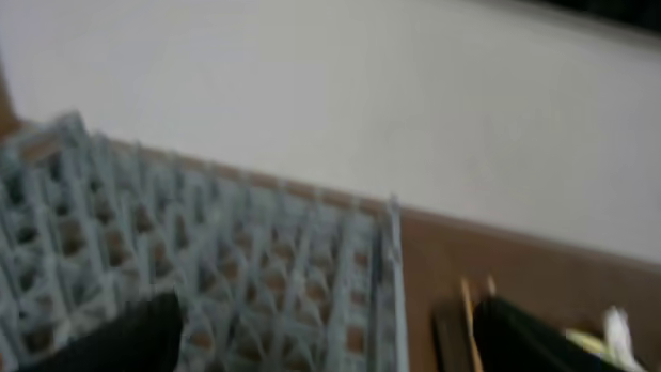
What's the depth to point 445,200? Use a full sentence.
In this image, the depth of point 445,200 is roughly 664 mm.
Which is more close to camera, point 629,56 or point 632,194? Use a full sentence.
Comparing point 629,56 and point 632,194, the smaller distance from the camera belongs to point 629,56.
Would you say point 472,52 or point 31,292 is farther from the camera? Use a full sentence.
Between point 472,52 and point 31,292, the more distant from the lens is point 472,52.
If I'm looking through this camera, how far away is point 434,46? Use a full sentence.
Point 434,46 is at a depth of 528 mm.
